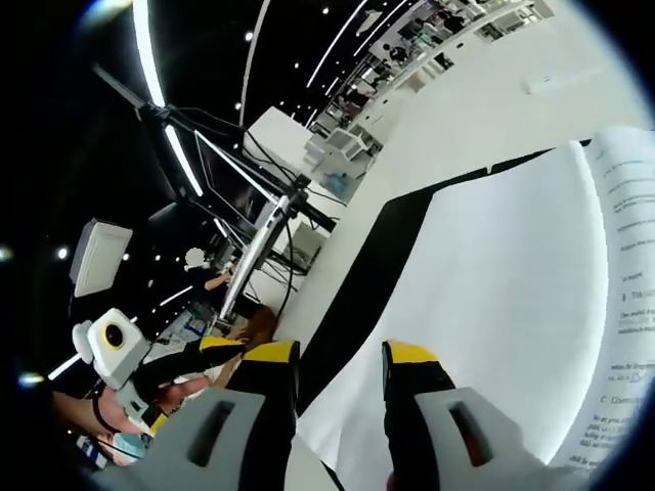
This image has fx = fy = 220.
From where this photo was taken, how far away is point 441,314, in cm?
13.5 centimetres
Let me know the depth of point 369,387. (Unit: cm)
14.5 centimetres
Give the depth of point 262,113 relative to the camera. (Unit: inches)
156.2 inches
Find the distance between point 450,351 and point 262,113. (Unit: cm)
527.9 centimetres
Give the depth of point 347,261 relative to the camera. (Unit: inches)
13.0 inches
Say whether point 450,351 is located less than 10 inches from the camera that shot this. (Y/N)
Y
